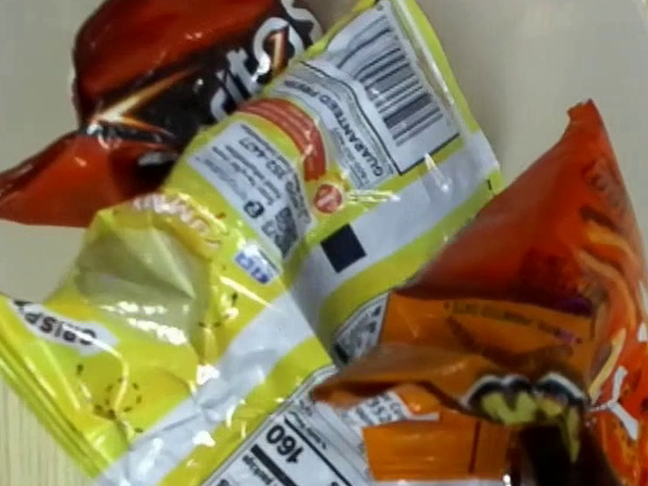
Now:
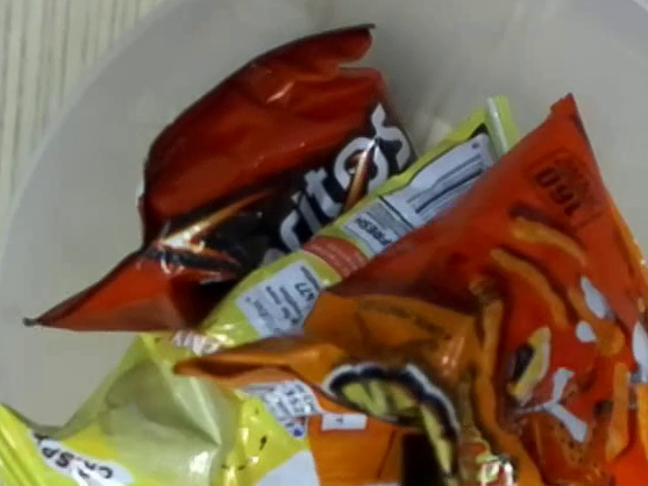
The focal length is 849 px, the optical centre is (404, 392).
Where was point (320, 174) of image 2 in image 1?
[241, 55]
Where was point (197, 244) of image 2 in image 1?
[131, 118]
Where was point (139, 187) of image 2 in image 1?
[70, 74]
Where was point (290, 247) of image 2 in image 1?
[221, 119]
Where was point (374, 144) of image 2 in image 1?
[287, 25]
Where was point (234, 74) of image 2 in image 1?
out of view
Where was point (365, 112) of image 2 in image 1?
out of view
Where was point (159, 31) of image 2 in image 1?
out of view
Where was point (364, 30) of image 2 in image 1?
out of view
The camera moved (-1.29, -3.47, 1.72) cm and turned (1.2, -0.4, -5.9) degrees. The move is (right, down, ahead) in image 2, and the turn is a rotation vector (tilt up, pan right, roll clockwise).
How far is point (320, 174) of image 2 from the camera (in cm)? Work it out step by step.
In image 1: (241, 55)
Lens distortion: small
Without the rotation = (241, 55) rotated by (-1.2, 0.4, 5.9) degrees = (283, 61)
Shift in y = 61 − 174 = -113 px
Pixels from centre = 61 − 392 = -331 px
Depth = (focal length × move down − pixels from centre × move ahead) ÷ shift = (849 × (-3.47) − (-331) × 1.72) ÷ (-113) = (-2946.03 − (-569.32)) ÷ (-113) = -2376.71 ÷ (-113) = 21.0 cm
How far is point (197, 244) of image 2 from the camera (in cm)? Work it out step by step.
In image 1: (131, 118)
Lens distortion: small
Without the rotation = (131, 118) rotated by (-1.2, 0.4, 5.9) degrees = (168, 112)
Shift in y = 112 − 244 = -132 px
Pixels from centre = 112 − 392 = -280 px
Depth = (focal length × move down − pixels from centre × move ahead) ÷ shift = (849 × (-3.47) − (-280) × 1.72) ÷ (-132) = (-2946.03 − (-481.6)) ÷ (-132) = -2464.43 ÷ (-132) = 18.7 cm
